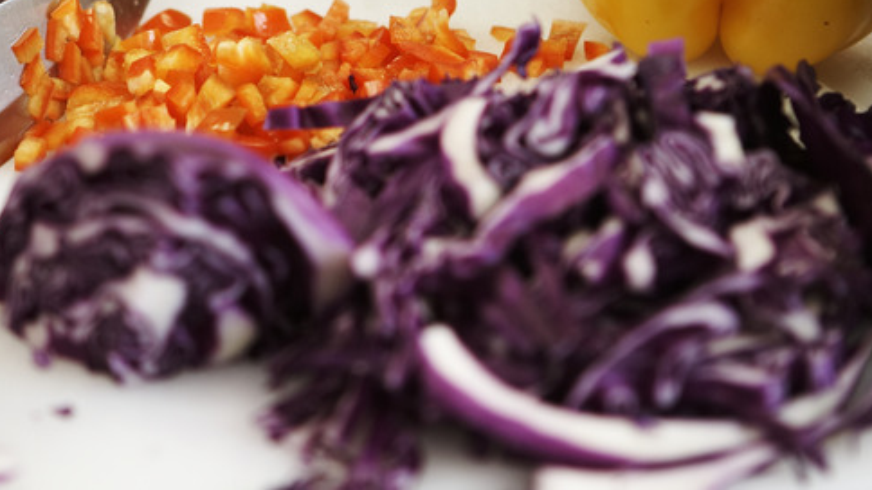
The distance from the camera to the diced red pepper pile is 496 mm.
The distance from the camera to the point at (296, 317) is 407 mm.
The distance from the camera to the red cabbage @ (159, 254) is 393 mm.
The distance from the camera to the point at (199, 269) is 396 mm.
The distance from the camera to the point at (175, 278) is 395 mm.
